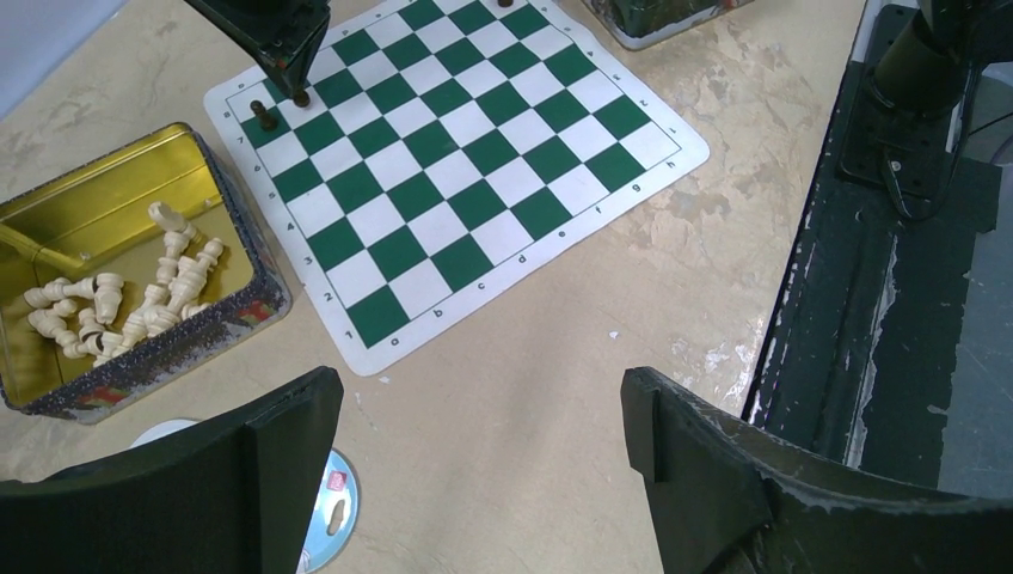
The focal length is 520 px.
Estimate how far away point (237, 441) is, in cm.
9.1
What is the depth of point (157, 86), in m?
0.49
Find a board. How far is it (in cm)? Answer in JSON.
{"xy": [479, 138], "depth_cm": 44.0}
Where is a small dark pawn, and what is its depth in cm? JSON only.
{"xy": [269, 122], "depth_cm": 45.3}
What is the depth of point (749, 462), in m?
0.08
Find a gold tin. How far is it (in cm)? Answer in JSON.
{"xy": [79, 232], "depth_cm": 41.6}
